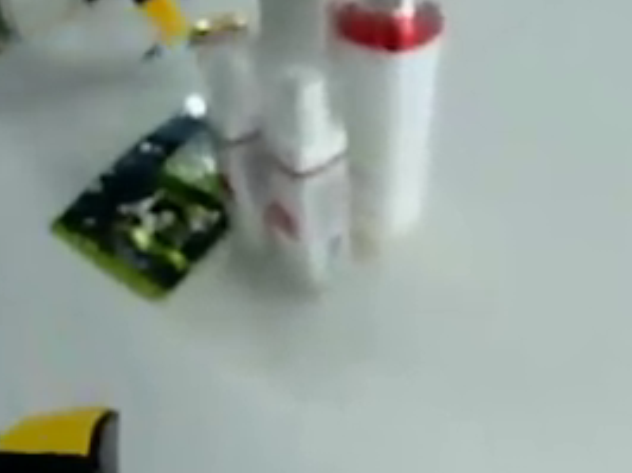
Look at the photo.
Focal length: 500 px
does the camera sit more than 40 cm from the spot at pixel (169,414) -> no
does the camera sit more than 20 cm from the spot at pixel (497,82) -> yes
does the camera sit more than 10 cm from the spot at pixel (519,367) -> yes
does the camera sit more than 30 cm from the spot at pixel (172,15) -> yes
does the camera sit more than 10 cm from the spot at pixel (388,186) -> yes
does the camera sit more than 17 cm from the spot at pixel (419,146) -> yes
